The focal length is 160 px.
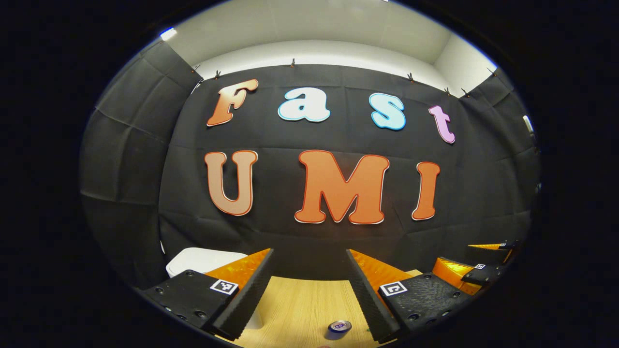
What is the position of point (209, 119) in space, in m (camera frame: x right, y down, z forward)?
(-0.620, -0.405, 0.763)

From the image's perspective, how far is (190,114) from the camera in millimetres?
750

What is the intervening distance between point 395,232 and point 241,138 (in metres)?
0.92

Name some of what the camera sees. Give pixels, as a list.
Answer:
- white bin (200, 257)
- pop can (339, 328)

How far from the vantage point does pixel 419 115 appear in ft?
2.09

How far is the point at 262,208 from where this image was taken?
669mm

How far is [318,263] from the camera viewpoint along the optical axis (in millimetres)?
651

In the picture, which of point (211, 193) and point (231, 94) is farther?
point (231, 94)

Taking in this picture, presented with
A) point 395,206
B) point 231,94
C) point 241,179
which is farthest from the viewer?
point 231,94

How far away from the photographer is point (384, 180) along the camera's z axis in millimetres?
612

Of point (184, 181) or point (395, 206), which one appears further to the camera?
point (184, 181)

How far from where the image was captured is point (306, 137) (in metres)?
0.68

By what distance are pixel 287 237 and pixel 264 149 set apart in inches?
18.70

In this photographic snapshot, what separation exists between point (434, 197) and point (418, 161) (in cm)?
23.6

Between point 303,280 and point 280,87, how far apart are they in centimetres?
127.6

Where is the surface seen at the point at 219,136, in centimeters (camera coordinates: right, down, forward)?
(-49.4, -25.0, 73.3)

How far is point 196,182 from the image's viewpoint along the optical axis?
69.6 centimetres

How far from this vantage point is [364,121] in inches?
26.32
